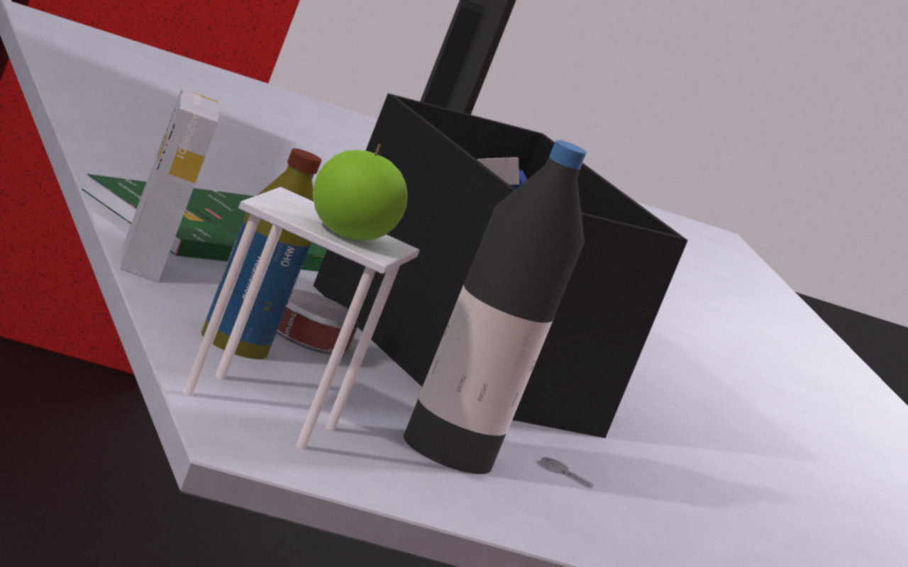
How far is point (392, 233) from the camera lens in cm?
323.6

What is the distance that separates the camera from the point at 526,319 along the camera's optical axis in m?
2.89

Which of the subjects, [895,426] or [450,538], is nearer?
[450,538]

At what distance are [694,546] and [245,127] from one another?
3.755ft

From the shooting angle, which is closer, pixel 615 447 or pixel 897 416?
pixel 615 447

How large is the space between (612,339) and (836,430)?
1.727 ft

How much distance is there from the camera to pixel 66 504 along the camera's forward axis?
4.87 metres

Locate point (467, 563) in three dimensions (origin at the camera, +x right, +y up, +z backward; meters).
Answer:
(0.012, -0.242, -2.766)

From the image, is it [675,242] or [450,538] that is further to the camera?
[675,242]

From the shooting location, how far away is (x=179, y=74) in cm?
406.3

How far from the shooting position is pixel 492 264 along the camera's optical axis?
2.89 m

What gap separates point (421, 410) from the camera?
2.94 meters

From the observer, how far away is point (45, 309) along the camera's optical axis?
18.069 feet

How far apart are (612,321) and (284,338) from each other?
324 millimetres

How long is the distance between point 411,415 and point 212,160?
82.2 cm

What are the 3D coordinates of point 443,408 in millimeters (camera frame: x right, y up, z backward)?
(-9, -114, -2918)

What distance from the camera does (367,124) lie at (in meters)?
4.21
